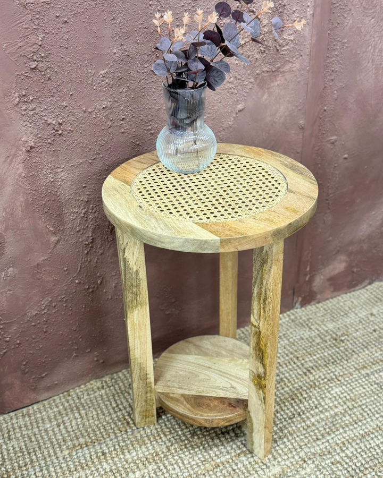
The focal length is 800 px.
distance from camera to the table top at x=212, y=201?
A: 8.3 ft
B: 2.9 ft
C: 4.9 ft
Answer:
C
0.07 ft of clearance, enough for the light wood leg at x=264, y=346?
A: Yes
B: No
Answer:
B
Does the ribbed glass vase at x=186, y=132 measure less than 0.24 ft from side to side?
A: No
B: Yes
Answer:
A
